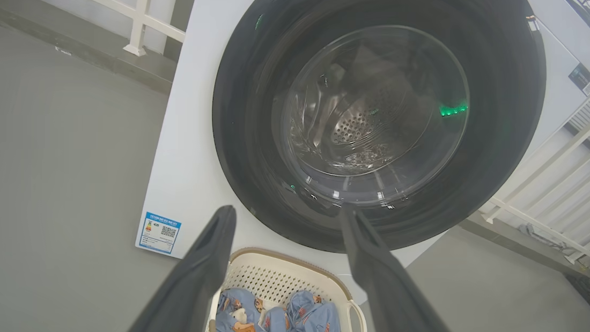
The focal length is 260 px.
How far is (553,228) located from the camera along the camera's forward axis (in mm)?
1501

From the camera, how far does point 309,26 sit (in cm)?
30.6

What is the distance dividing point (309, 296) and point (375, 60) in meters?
0.477

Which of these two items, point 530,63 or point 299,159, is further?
point 299,159

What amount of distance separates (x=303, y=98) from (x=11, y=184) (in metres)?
0.639

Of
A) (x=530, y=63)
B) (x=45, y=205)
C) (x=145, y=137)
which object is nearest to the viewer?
(x=530, y=63)

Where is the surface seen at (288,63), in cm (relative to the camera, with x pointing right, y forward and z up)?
(-0.8, 34.1, 13.3)

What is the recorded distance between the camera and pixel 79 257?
0.487m

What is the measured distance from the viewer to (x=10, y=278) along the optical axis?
40.8cm

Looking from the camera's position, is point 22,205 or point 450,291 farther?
point 450,291

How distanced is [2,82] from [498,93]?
121.5 centimetres

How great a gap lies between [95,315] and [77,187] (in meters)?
0.309

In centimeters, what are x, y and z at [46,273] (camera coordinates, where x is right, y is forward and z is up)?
(-43.3, 44.2, -18.8)

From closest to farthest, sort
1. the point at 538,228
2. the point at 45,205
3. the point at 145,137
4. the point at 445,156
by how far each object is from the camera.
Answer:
the point at 445,156 → the point at 45,205 → the point at 145,137 → the point at 538,228

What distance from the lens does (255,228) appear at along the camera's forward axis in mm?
515

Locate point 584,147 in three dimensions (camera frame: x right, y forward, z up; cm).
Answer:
(144.3, 124.1, 9.0)

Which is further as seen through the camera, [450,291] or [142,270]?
[450,291]

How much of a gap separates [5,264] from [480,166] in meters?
0.802

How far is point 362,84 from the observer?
0.400m

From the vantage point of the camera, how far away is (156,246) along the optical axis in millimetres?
534

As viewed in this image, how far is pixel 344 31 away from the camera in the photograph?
32.9 centimetres

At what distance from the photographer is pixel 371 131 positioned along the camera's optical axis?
45.4cm

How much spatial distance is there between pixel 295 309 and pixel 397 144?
1.310 feet
